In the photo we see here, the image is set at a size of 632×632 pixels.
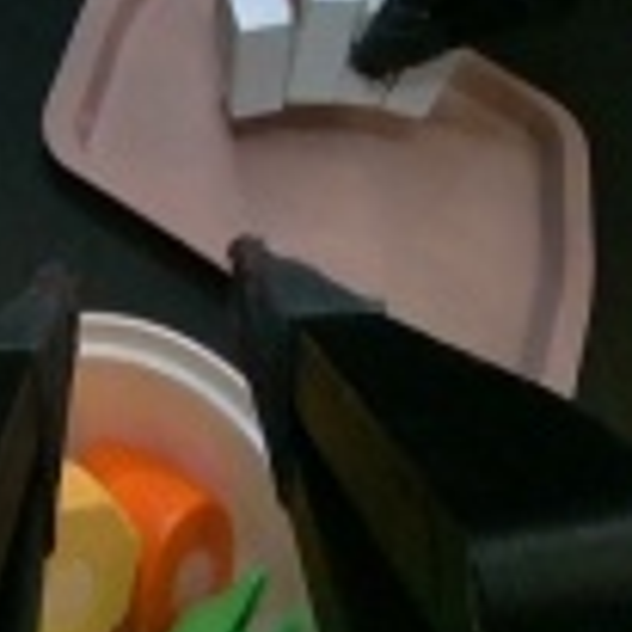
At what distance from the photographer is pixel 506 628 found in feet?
0.200

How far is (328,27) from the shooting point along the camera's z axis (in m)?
0.402

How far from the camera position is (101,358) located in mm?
300

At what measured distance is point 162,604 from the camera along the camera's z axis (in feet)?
0.970

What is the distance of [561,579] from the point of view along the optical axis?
0.202ft

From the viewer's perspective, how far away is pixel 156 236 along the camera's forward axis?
40.4cm

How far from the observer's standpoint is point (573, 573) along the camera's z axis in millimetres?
62

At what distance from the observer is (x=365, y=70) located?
417mm

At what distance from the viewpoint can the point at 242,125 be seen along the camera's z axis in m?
0.444
